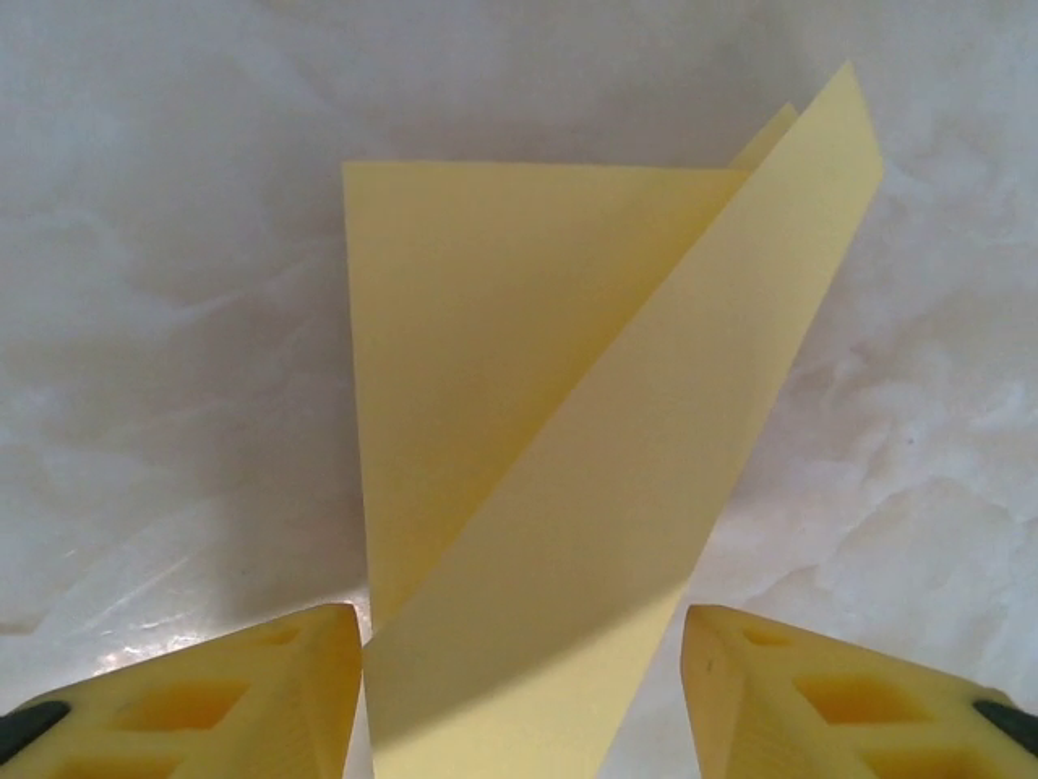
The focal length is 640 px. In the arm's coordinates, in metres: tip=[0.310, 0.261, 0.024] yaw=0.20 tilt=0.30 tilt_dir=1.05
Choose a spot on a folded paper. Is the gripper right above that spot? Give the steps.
Folded paper: at (552, 487)
Going straight down, the gripper lands at: (523, 637)
Error right in the image: about 0.003 m
Error up in the image: about 0.025 m
Image right, in the arm's axes = (cos(yaw), sin(yaw)) = (cos(0.20), sin(0.20)) = (0.980, 0.199)
Image up, in the arm's axes = (-sin(yaw), cos(yaw)) = (-0.199, 0.980)
Move = error right * image right + error up * image up = 0.003 * (0.980, 0.199) + 0.025 * (-0.199, 0.980) = (-0.002, 0.025) m
Target = tip + move = (0.310, 0.261) + (-0.002, 0.025) = (0.308, 0.286) m
Distance to move = sqrt((-0.002)^2 + 0.025^2) = 0.025 m
Lined up (within 0.02 m)? 0.025 >= 0.02, so no
